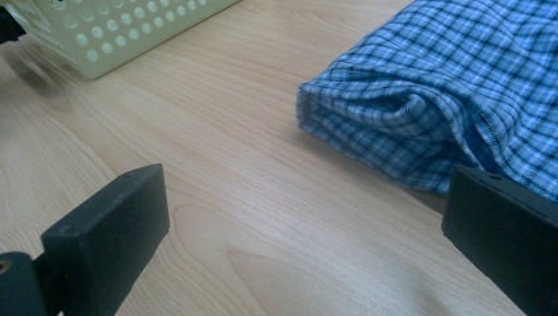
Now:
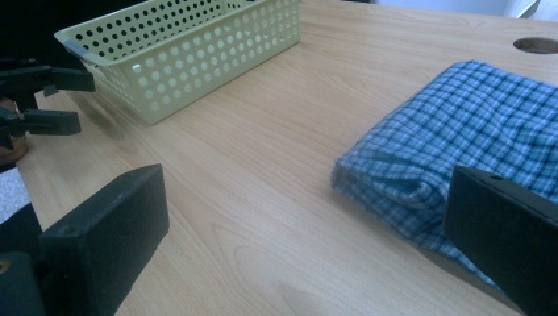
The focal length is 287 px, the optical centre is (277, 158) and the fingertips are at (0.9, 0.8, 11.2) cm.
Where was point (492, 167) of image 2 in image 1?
[503, 85]
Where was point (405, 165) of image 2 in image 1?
[390, 80]
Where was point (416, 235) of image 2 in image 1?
[407, 174]
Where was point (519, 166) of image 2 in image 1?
[538, 80]
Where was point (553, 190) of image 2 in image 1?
out of view
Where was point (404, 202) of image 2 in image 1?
[389, 126]
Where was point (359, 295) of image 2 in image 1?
[333, 255]
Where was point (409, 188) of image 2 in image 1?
[395, 107]
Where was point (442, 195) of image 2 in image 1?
[441, 110]
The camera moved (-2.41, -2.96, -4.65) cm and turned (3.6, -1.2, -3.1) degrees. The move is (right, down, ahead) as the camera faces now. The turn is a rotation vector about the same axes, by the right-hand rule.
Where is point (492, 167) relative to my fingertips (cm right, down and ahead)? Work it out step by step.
Same point in image 1: (503, 85)
Lens distortion: small
Without the rotation = (503, 85) rotated by (-3.6, 1.2, 3.1) degrees = (513, 115)
Disparity in y = 115 − 167 = -52 px
Pixels from centre = 115 − 158 = -43 px
Depth = (focal length × move down − pixels from centre × move ahead) / disparity = (287 × (-2.96) − (-43) × (-4.65)) / (-52) = (-849.52 − 199.95) / (-52) = -1049.47 / (-52) = 20.2 cm
Right of the camera ≈ 15.3 cm
Down from the camera ≈ 0.7 cm
Offset = (right, down, depth) − fingertips = (15.3, 0.7, 20.2) − (0.9, 0.8, 11.2) = (14.4, -0.1, 9.0) cm
If I closed now, would that point be between the fingertips? no
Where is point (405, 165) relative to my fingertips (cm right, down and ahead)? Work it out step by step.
Same point in image 1: (390, 80)
Lens distortion: small
Without the rotation = (390, 80) rotated by (-3.6, 1.2, 3.1) degrees = (399, 105)
Disparity in y = 105 − 165 = -60 px
Pixels from centre = 105 − 158 = -53 px
Depth = (focal length × move down − pixels from centre × move ahead) / disparity = (287 × (-2.96) − (-53) × (-4.65)) / (-60) = (-849.52 − 246.45) / (-60) = -1095.97 / (-60) = 18.3 cm
Right of the camera = (x − centre x) × depth / focal length = (405 − 277) × 18.3 / 287 = 8.2 cm
Down from the camera = (y − centre y) × depth / focal length = (165 − 158) × 18.3 / 287 = 0.4 cm
Offset = (right, down, depth) − fingertips = (8.2, 0.4, 18.3) − (0.9, 0.8, 11.2) = (7.3, -0.4, 7.1) cm
If I closed now, would that point be between the fingertips? no
